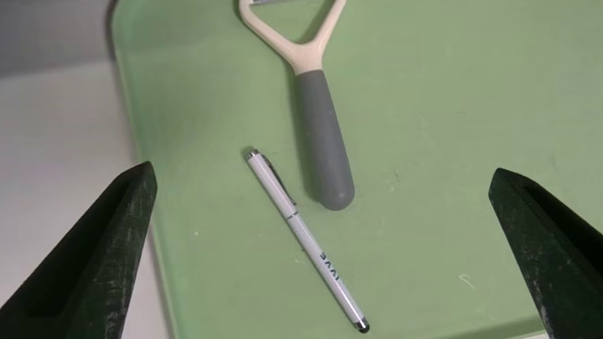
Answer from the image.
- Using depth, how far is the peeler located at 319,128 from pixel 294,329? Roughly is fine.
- Approximately 13 cm.
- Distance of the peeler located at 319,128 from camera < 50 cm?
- Yes.
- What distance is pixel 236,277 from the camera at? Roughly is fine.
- 28 cm, roughly.
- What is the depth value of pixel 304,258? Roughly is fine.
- Looks like 29 cm.
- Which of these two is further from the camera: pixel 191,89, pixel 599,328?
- That's pixel 191,89.
